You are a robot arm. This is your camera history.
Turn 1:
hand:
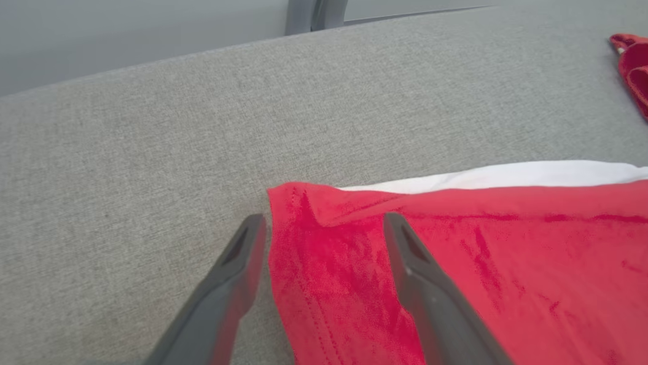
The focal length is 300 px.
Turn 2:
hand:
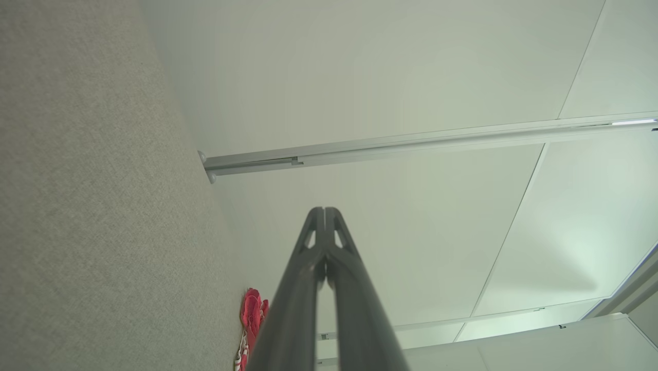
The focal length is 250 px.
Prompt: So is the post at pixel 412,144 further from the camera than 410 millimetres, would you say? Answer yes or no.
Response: yes

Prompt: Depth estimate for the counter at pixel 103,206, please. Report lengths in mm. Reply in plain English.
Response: 182 millimetres.

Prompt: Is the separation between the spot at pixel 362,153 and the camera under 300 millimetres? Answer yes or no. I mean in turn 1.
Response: yes

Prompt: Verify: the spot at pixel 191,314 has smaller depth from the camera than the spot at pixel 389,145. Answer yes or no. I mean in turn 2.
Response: yes

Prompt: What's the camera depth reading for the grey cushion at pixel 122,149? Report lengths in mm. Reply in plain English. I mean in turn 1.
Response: I'd say 170 millimetres.

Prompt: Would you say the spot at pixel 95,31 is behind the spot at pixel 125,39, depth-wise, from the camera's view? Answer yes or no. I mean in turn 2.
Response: no

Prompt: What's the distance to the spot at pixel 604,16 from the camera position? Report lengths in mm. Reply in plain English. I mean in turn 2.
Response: It's 474 millimetres away.

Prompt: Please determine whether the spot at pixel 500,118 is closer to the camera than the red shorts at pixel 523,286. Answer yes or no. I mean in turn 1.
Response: no

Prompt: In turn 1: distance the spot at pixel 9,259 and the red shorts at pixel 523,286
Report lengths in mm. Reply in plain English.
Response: It's about 252 millimetres.

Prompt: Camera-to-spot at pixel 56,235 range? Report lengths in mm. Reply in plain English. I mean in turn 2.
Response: 145 millimetres, roughly.

